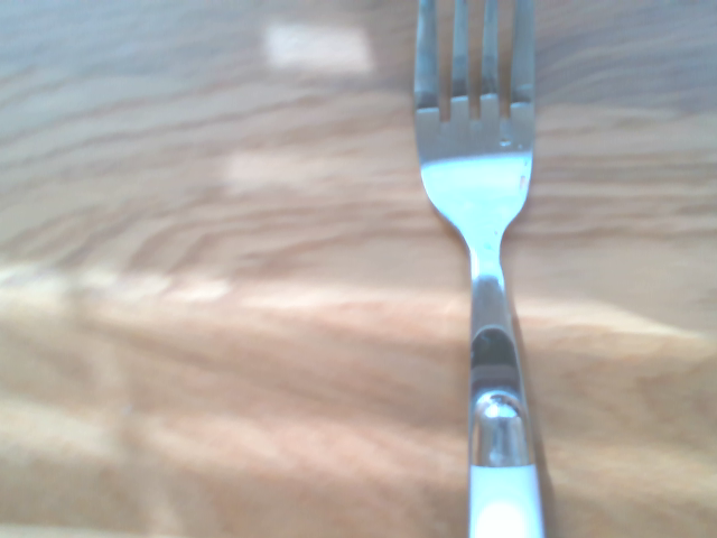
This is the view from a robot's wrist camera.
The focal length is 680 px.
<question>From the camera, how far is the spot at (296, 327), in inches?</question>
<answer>5.9 inches</answer>
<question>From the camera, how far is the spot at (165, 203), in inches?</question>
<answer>6.0 inches</answer>
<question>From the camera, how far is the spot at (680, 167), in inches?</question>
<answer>5.9 inches</answer>
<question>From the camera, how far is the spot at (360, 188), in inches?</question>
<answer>6.0 inches</answer>
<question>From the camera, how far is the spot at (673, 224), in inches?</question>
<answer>5.9 inches</answer>
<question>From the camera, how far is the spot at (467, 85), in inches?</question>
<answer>5.9 inches</answer>
